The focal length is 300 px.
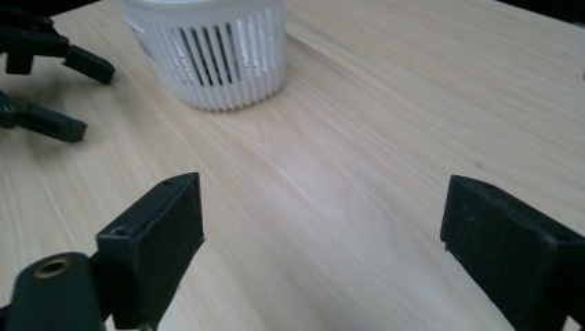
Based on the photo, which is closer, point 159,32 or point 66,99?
point 159,32

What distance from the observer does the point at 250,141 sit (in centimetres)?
25.4

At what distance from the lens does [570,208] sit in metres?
0.201

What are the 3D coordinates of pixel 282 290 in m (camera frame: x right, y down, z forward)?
(-0.006, 0.074, 0.178)

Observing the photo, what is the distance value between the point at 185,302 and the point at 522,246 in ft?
0.560

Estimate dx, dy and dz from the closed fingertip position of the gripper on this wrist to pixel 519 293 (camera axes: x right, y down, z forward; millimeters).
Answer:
(45, 24, -42)

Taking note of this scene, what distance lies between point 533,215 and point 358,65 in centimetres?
26.7

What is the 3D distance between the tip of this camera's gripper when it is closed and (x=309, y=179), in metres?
0.114

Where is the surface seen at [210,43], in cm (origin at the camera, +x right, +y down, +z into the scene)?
(-6.0, -8.9, 21.8)

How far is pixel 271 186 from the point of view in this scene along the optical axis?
0.224 m

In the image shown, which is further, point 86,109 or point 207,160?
point 86,109

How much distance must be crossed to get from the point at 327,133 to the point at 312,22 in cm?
19.1

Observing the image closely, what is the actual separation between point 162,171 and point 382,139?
0.592ft

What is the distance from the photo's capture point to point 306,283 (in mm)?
180

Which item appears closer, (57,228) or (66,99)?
(57,228)

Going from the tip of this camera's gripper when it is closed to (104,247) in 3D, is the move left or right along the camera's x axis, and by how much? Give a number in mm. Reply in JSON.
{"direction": "left", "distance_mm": 48}

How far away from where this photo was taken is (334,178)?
226 millimetres

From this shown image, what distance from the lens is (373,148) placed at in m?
0.242

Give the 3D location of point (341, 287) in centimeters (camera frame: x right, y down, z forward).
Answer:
(2.9, 7.3, 17.7)

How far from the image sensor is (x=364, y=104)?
275 mm

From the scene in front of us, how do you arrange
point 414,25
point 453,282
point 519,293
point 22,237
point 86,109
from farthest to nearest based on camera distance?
point 414,25
point 86,109
point 22,237
point 453,282
point 519,293

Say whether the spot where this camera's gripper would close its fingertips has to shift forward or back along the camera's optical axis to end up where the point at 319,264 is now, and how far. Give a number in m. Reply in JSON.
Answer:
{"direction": "forward", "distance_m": 0.074}

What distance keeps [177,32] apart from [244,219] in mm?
139

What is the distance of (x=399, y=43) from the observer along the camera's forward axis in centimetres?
33.3

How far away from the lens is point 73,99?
30.2cm

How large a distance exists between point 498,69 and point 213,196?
298 millimetres

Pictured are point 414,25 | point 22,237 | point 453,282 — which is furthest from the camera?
point 414,25
